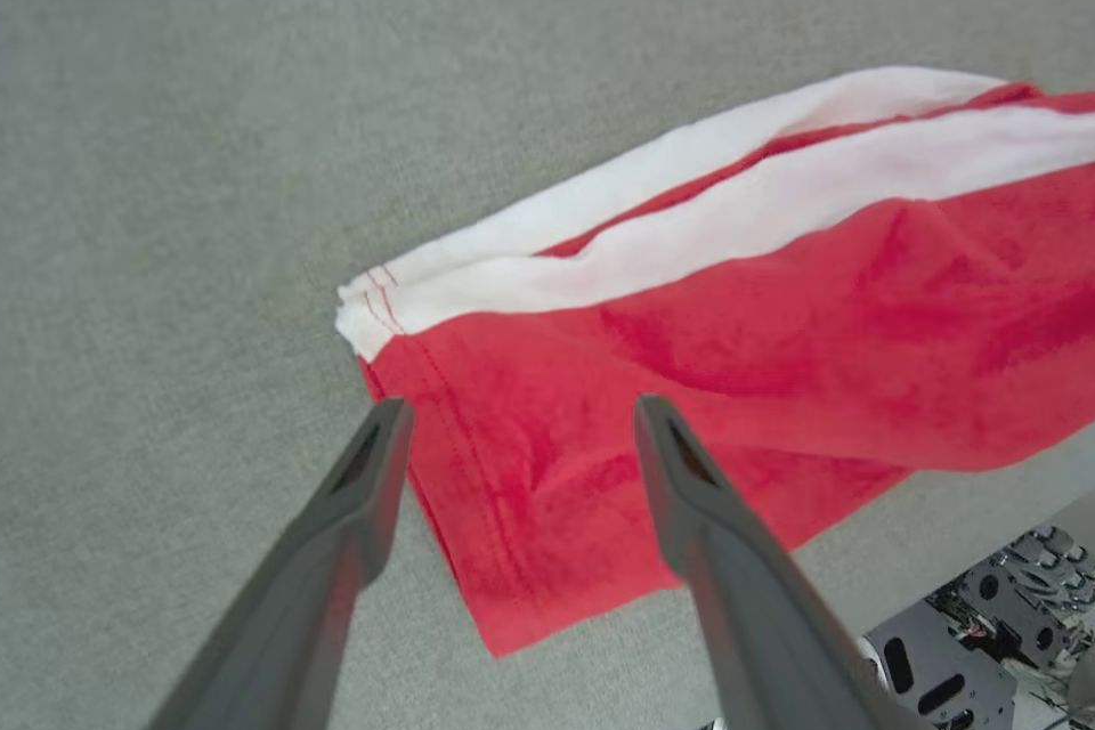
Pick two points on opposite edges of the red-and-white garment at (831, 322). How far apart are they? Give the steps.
Physical size ≈ 14.8 cm
Endpoints: (748, 104), (894, 485)
Apparent size = √((894 - 748)² + (485 - 104)²) = 408 px
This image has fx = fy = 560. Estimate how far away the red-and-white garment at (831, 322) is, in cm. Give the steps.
Distance from the camera = focal length · physical size / apparent size = 560 · 14.8 / 408 = 20.3 cm
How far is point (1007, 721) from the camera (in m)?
0.531
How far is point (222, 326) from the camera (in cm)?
17.0
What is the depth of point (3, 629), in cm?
16.0
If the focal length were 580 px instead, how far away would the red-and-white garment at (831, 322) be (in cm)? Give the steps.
Distance from the camera = focal length · physical size / apparent size = 580 · 14.8 / 408 = 21.0 cm
